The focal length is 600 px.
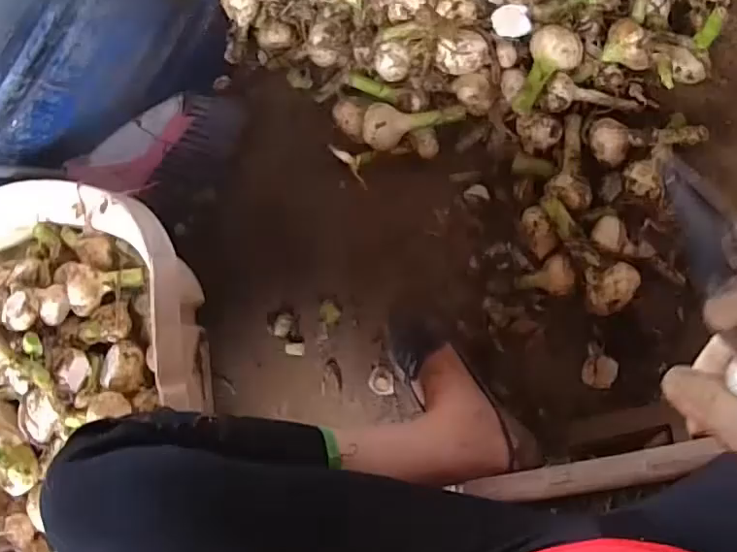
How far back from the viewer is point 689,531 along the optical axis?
1.293ft

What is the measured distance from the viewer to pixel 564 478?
468mm

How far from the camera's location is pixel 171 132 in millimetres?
749

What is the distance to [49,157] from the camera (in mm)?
676

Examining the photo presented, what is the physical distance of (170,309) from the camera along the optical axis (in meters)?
0.527

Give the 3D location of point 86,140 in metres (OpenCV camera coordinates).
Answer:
(-0.366, -0.178, 0.691)

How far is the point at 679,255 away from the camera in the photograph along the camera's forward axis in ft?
1.954

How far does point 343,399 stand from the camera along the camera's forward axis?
751mm

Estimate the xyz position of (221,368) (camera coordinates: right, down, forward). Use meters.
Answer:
(-0.212, 0.127, 0.827)

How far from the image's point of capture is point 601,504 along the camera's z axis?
0.465m

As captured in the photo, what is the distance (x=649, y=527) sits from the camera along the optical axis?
0.412m

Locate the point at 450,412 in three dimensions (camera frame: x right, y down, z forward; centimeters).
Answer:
(7.9, 13.3, 56.8)
